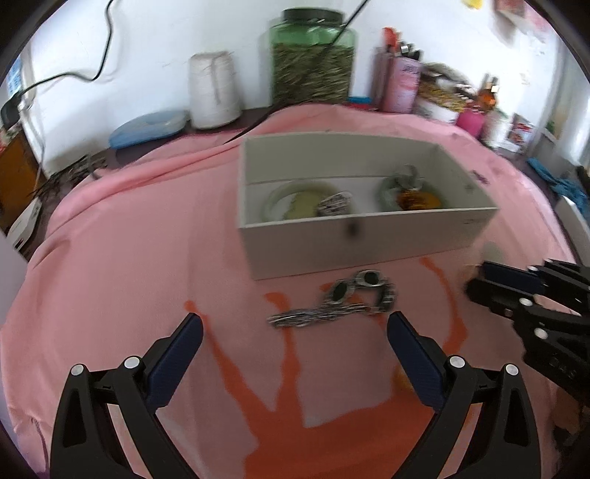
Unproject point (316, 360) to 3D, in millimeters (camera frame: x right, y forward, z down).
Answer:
(11, 108, 57)

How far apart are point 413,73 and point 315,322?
1.288 ft

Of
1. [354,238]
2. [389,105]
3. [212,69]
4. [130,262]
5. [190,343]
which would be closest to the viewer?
[190,343]

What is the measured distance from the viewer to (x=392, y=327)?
0.344 feet

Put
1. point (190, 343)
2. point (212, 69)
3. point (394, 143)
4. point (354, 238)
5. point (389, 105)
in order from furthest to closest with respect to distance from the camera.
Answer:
point (389, 105) > point (212, 69) > point (394, 143) > point (354, 238) > point (190, 343)

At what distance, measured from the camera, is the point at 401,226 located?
0.115 m

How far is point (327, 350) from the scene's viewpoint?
11.1 cm

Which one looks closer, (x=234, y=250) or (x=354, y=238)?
(x=354, y=238)

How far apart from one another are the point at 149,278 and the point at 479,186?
0.261 meters

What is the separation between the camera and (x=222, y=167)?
0.202 metres

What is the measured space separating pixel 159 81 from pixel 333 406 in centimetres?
44.6

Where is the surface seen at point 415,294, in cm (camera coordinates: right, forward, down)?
(7.7, 13.0, 2.8)

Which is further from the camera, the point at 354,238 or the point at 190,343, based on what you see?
the point at 354,238

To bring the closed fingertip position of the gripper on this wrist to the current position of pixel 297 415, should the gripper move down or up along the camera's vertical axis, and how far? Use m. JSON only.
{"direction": "down", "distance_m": 0.046}

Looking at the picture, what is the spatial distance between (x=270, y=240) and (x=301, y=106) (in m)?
0.218

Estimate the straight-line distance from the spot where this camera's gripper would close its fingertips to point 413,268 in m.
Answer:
0.086

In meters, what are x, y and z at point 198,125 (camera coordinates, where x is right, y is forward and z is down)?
(-0.140, 0.271, -0.182)

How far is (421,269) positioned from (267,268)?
105 mm

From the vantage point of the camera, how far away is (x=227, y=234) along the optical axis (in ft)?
0.507

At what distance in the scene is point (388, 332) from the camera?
0.111 m

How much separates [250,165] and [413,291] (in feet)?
0.498

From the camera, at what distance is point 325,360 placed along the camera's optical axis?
4.24 inches

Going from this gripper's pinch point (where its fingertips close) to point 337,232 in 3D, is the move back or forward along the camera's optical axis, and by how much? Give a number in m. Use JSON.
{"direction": "back", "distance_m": 0.020}

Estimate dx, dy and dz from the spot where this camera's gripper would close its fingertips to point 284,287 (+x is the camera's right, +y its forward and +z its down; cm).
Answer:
(-0.7, 0.2, -1.3)

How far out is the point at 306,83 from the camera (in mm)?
242

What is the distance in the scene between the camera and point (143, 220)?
162mm

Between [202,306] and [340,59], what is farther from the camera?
[340,59]
